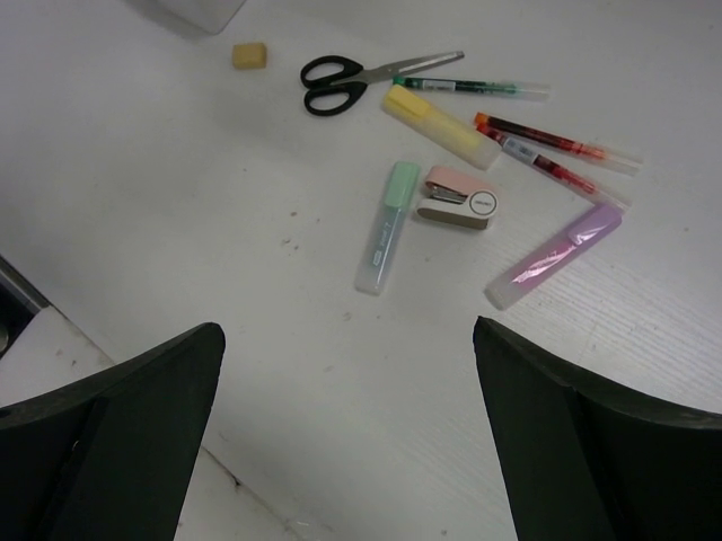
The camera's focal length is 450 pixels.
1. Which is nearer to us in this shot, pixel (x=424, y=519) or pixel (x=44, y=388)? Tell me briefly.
Pixel (x=424, y=519) sits closer.
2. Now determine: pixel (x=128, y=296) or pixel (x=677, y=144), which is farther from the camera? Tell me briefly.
Pixel (x=128, y=296) is deeper.
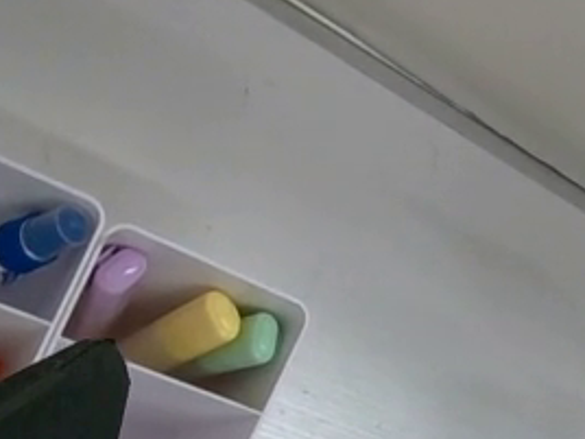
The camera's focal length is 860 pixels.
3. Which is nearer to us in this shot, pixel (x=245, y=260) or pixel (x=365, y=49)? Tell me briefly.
Pixel (x=245, y=260) sits closer.
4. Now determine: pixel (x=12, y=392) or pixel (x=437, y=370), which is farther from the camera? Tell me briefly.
Pixel (x=437, y=370) is deeper.
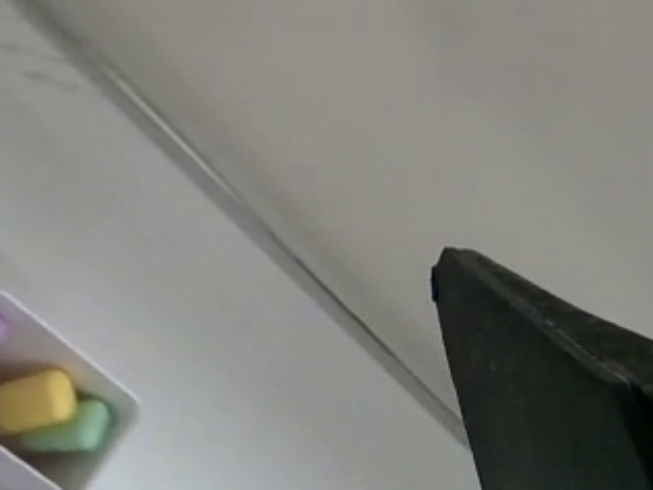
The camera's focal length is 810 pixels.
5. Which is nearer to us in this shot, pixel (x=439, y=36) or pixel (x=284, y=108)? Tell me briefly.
Pixel (x=439, y=36) sits closer.
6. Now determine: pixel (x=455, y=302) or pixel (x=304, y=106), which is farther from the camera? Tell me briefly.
Pixel (x=304, y=106) is deeper.
